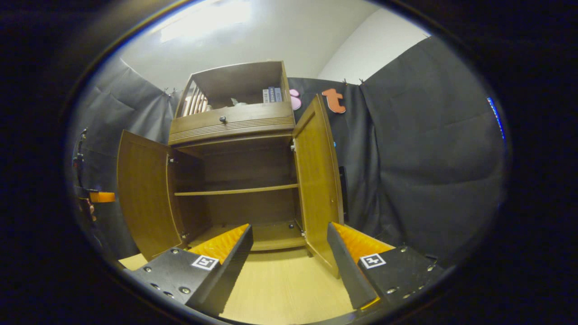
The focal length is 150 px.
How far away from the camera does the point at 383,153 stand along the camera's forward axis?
0.962 metres

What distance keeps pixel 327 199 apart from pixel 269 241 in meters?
0.444

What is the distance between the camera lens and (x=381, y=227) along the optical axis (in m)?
0.917

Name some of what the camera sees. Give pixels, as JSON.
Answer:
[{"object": "desk", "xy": [280, 284]}, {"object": "shoe cabinet", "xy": [235, 149]}]

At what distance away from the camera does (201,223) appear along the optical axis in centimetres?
61.6

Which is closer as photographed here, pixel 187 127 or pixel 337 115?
pixel 187 127

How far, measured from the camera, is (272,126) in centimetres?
52.7

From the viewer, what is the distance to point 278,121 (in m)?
0.534

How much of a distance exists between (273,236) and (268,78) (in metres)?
1.069

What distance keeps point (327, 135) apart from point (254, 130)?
0.336m

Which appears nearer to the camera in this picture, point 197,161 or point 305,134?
point 305,134

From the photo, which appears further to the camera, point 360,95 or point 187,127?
point 360,95

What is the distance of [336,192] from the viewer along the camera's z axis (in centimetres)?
24.4

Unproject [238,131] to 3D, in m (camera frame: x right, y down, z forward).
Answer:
(-0.194, -0.149, 0.506)

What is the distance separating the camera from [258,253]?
1.915 ft

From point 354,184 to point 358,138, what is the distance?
1.316ft

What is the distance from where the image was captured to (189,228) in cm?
48.4

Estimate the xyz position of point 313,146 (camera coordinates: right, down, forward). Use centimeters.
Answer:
(5.7, -5.5, 34.8)
